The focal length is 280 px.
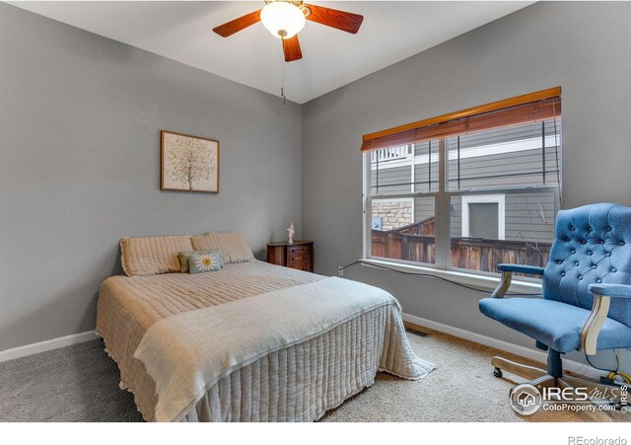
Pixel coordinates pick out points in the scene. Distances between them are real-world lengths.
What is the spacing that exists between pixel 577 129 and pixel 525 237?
856mm

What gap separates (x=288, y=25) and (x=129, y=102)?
6.21ft

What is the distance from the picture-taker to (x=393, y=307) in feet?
6.18

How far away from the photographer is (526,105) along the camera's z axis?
7.11ft

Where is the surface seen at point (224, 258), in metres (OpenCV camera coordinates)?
(-0.96, 0.37, 2.93)

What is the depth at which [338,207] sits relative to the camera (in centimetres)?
359

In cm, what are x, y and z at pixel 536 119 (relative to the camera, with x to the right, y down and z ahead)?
(168, -78, 212)

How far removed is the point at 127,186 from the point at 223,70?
1616 mm

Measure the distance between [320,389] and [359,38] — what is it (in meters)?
2.77

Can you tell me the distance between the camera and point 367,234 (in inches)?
133

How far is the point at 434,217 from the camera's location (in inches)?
111

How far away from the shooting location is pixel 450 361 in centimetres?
209

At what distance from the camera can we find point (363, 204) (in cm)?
335

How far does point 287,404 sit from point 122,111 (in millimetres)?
2844

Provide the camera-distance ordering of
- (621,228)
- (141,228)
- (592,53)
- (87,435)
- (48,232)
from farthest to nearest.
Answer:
(141,228) → (48,232) → (592,53) → (621,228) → (87,435)

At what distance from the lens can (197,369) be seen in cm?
106

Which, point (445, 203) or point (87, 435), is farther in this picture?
point (445, 203)

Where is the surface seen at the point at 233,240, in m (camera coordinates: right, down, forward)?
(-0.93, 0.20, 3.14)

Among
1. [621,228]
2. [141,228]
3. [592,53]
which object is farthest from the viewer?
[141,228]

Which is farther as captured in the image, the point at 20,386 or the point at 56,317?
the point at 56,317

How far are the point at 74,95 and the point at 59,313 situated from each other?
186cm

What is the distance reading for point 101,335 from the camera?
7.42ft

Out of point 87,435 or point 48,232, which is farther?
point 48,232
